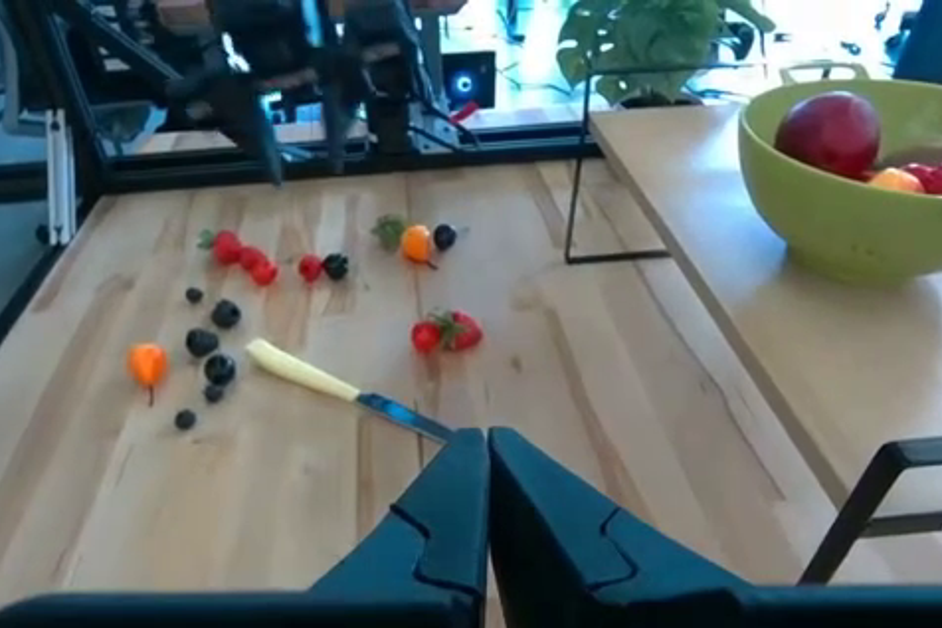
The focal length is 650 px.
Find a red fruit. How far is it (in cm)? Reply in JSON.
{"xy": [828, 129], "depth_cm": 31.2}
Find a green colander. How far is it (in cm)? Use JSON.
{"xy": [871, 236], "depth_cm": 28.4}
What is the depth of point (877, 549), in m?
0.38
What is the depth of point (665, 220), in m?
0.39
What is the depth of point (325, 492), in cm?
42.8
